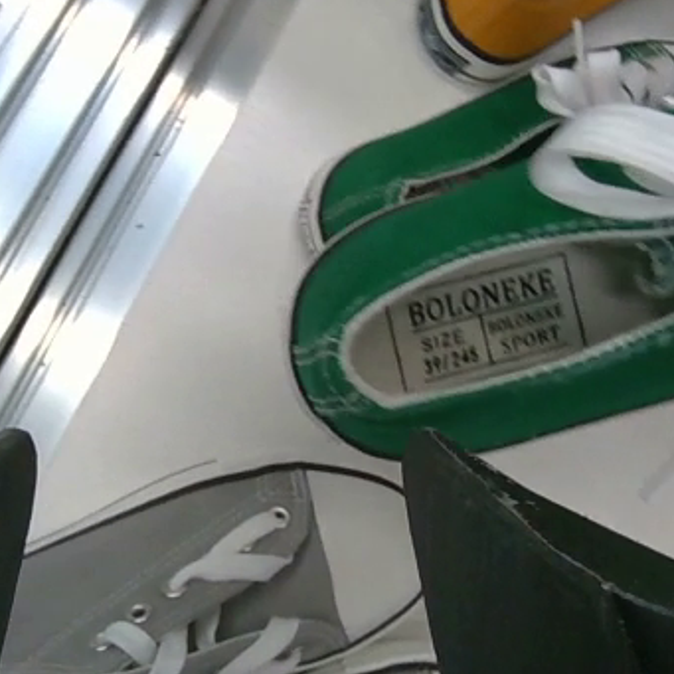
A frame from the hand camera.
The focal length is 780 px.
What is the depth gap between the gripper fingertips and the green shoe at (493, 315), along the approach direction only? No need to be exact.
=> Approx. 4cm
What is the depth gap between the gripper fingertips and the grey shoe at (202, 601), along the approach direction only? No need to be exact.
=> Approx. 3cm
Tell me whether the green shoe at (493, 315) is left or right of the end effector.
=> Right
